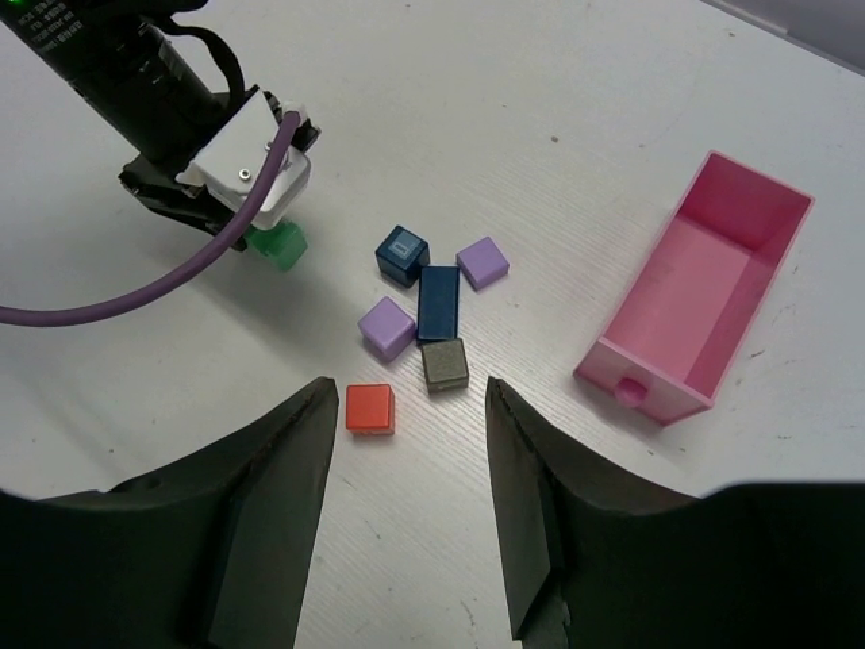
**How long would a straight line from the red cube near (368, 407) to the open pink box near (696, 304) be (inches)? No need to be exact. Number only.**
10

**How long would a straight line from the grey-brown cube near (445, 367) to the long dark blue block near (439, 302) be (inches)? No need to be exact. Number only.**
2

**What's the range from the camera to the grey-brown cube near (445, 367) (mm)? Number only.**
360

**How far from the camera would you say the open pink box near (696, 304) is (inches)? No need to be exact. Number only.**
16

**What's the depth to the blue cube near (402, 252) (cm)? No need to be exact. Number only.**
39

